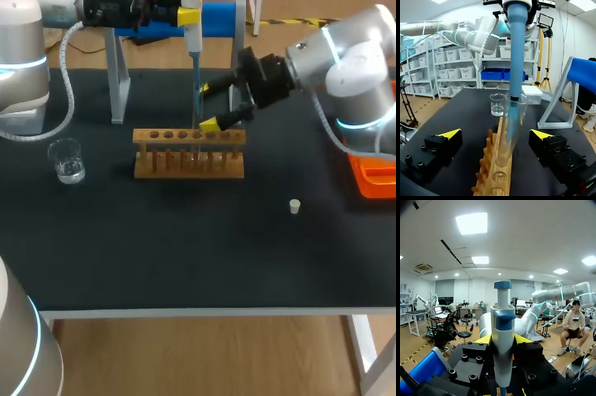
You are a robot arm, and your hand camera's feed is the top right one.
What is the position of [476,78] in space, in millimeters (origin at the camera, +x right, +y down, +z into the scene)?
(-452, -407, 1908)

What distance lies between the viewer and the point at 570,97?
2.19 m

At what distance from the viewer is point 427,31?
13.67 inches

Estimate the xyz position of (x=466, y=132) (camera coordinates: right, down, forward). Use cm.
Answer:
(-11.1, 12.2, 31.1)

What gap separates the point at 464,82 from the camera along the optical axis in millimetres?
2266

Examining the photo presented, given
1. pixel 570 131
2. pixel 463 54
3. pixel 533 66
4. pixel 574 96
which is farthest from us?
pixel 533 66

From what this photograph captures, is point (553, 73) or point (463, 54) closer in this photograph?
point (463, 54)

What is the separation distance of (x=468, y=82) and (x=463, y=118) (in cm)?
201.1

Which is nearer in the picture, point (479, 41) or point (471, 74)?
point (479, 41)

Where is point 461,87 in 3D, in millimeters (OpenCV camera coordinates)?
(-822, -230, 2042)

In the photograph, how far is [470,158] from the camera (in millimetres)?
215

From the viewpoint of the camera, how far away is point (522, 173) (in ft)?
0.57

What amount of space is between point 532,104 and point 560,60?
223.2cm

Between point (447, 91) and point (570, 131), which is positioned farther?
point (447, 91)

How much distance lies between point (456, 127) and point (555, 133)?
0.37 m

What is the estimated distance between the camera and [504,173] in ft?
0.38

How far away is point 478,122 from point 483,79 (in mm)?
1520

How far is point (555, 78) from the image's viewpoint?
2.12 meters

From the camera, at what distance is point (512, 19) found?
0.199 ft

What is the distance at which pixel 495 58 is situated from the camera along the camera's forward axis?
1660 millimetres

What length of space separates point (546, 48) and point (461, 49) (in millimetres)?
1904

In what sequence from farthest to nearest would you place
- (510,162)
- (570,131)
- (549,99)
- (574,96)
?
(549,99) → (570,131) → (574,96) → (510,162)

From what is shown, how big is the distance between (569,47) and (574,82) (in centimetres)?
258.2
